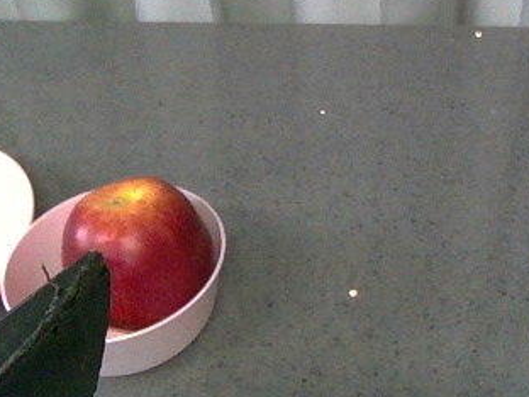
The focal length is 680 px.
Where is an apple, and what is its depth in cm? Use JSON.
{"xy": [150, 234], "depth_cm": 34.2}
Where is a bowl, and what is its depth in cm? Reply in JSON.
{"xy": [138, 350], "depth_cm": 34.2}
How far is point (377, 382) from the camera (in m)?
0.352
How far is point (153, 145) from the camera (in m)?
0.533
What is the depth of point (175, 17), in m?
0.732
